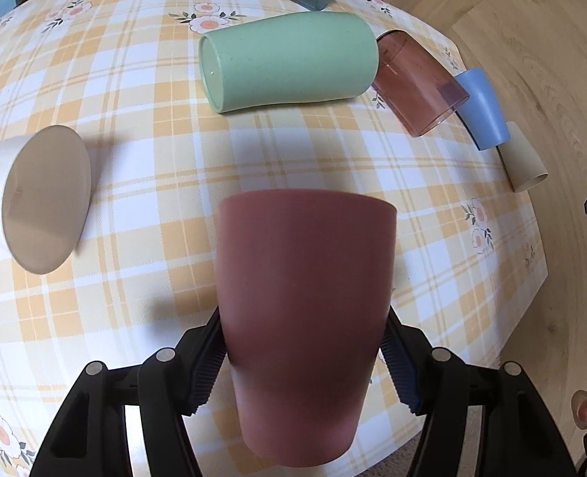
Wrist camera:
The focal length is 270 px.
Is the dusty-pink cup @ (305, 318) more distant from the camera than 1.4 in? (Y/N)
Y.

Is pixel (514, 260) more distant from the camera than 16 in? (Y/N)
N.

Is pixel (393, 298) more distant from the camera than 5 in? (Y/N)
Y.

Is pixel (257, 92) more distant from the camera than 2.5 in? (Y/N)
Y.

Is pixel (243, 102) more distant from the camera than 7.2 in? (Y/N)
N.

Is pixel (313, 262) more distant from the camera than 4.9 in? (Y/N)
N.

